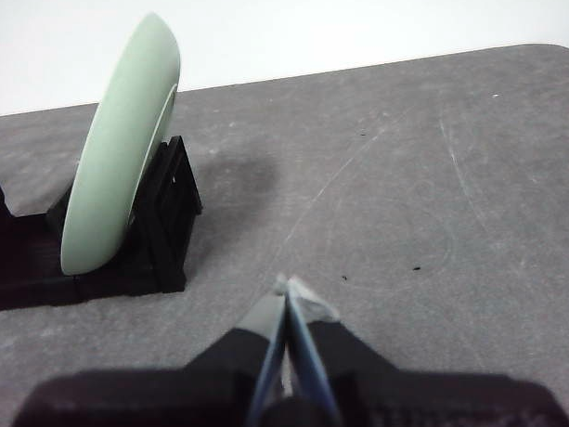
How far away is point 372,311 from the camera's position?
276 millimetres

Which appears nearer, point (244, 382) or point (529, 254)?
point (244, 382)

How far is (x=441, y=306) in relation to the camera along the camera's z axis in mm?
271

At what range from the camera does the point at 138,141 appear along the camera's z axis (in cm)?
24.4

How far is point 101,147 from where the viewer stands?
0.225m

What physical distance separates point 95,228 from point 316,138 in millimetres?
318

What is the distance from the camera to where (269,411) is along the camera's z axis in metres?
0.094

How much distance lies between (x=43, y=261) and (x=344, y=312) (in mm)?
265

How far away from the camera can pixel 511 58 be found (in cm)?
65.3

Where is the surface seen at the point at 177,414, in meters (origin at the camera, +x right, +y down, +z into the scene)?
(-0.013, 0.025, 0.053)

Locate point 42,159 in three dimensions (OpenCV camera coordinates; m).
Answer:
(-0.326, -0.073, 0.568)

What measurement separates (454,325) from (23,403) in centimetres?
26.5

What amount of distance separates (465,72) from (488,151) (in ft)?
0.849

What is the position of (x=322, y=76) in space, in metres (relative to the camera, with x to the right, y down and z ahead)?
(0.065, -0.233, 0.709)

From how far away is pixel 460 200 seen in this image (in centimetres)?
36.2

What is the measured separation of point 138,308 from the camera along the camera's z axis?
0.308 metres

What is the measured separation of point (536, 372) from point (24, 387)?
11.81 inches

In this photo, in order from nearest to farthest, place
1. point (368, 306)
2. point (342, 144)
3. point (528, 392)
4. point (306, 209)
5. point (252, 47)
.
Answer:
point (528, 392)
point (368, 306)
point (306, 209)
point (342, 144)
point (252, 47)

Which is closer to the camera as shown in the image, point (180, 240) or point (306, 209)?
point (180, 240)

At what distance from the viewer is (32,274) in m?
0.353

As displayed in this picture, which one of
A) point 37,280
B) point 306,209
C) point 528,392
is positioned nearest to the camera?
point 528,392

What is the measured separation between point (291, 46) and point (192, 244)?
1.504 feet

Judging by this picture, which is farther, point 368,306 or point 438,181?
point 438,181
